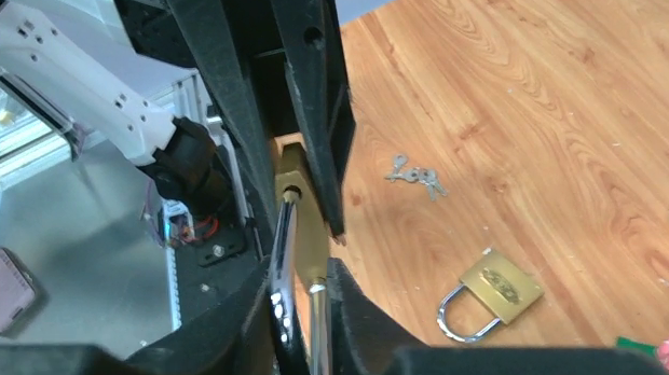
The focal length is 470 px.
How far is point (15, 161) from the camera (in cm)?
90.1
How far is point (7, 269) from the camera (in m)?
0.72
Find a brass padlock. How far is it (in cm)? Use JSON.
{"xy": [500, 285], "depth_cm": 46.5}
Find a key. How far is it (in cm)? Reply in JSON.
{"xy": [401, 158], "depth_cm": 60.4}
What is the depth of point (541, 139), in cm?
55.2
